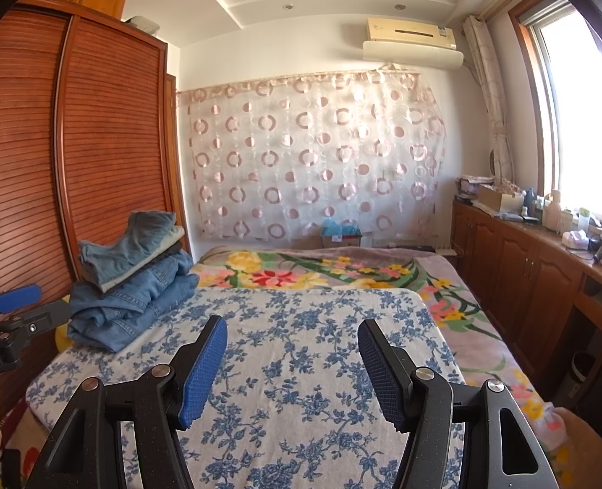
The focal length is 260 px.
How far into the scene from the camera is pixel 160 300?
0.44m

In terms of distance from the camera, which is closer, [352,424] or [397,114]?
[352,424]

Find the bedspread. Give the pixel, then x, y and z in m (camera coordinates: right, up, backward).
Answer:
[299,320], at (-0.003, -0.134, -0.448)

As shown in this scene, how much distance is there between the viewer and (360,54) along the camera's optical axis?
172.4 cm

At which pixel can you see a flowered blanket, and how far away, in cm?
[340,269], 131.0 cm

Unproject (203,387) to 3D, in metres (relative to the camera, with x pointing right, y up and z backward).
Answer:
(-0.035, -0.052, -0.079)

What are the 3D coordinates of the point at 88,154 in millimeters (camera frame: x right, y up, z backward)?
(-839, 371, -723)

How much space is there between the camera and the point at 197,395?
0.238 ft

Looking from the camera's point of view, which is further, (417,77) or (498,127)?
(417,77)

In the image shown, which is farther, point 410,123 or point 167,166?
point 410,123

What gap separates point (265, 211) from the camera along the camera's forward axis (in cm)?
223.7

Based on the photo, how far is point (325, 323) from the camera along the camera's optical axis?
0.43 m

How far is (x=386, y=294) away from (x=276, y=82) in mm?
2052

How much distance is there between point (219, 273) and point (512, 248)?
1.66 m

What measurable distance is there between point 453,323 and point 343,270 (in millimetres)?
640

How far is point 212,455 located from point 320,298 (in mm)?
367

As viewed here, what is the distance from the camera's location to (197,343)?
0.295 ft

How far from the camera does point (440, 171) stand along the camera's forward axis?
75.16 inches

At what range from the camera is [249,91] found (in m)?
1.93
